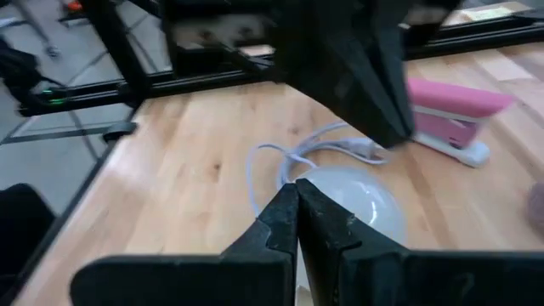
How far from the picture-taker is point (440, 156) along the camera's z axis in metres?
0.294

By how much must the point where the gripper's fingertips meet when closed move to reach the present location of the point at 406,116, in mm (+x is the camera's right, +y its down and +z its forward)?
(48, -34, 11)

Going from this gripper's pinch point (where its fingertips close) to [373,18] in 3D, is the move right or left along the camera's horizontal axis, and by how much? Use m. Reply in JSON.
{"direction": "right", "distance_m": 0.037}

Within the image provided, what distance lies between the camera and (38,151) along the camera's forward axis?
5.288ft

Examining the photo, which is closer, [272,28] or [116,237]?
[272,28]

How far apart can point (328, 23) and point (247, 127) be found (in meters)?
0.269

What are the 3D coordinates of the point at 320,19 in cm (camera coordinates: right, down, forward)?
(2.3, -6.1, 12.8)

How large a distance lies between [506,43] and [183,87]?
524 millimetres

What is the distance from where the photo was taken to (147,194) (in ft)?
1.080

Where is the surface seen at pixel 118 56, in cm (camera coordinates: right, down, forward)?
(-24.6, -15.4, 44.3)

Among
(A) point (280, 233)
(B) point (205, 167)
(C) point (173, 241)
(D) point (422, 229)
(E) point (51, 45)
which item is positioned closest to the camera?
(A) point (280, 233)

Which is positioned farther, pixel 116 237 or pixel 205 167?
pixel 205 167

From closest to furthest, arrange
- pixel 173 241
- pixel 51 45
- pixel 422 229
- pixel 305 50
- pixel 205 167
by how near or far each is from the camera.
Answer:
pixel 305 50
pixel 422 229
pixel 173 241
pixel 205 167
pixel 51 45

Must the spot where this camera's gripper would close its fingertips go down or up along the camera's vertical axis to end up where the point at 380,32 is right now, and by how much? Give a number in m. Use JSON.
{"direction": "up", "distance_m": 0.074}

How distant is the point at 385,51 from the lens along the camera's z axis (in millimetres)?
125

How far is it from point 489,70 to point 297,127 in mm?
287

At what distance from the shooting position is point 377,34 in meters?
0.127

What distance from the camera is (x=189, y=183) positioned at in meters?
0.332

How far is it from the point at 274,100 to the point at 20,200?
477mm

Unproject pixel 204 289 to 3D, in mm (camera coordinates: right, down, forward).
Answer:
(-9, 17, 35)

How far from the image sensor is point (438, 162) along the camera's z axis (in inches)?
11.38

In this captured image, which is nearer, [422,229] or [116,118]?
[422,229]

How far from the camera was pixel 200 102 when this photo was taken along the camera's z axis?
46.2 centimetres

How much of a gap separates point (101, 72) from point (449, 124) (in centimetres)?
258.6

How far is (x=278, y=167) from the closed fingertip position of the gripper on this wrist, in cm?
21.7

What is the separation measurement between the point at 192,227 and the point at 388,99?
23.2 centimetres

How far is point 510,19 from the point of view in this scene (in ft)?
1.444
